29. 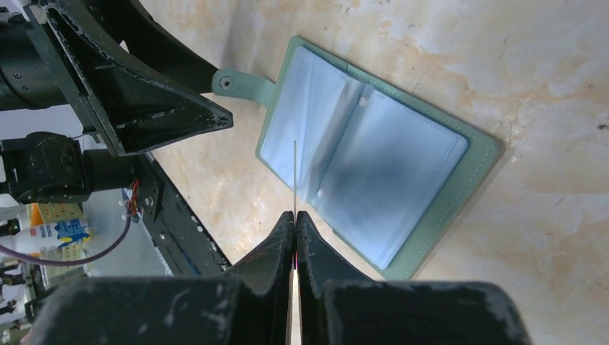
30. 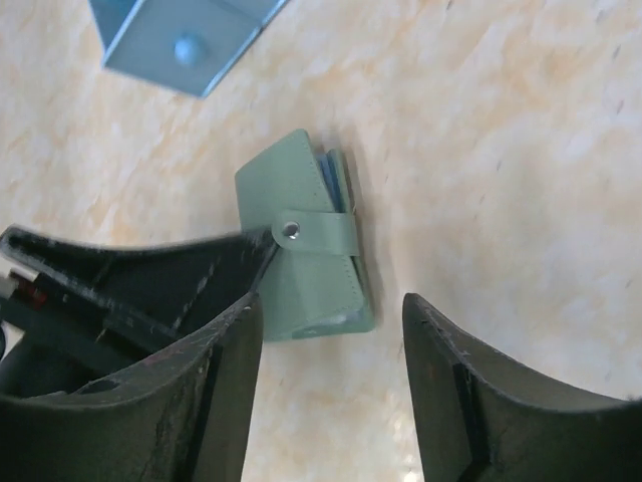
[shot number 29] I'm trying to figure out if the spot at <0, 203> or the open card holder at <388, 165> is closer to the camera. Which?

The open card holder at <388, 165>.

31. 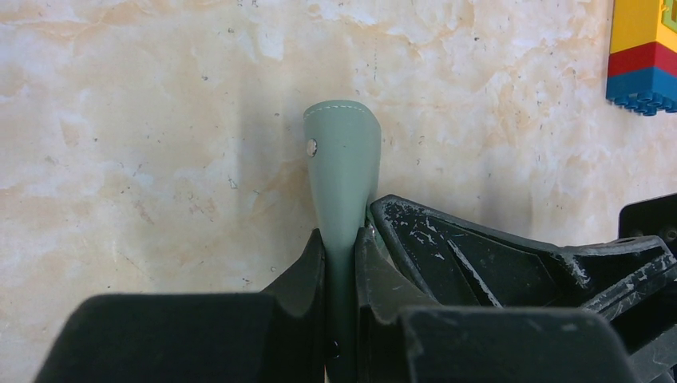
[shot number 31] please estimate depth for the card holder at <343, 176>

~0.123 m.

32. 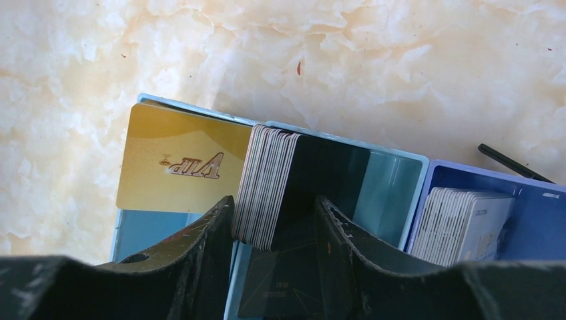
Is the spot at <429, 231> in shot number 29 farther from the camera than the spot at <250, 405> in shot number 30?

Yes.

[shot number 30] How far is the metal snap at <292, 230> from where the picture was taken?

~0.234 m.

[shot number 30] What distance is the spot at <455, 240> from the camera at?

~0.216 m.

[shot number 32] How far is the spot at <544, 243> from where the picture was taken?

~0.144 m.

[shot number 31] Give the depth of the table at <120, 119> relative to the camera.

~0.142 m.

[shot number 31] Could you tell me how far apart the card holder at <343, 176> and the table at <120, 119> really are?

~0.098 m.

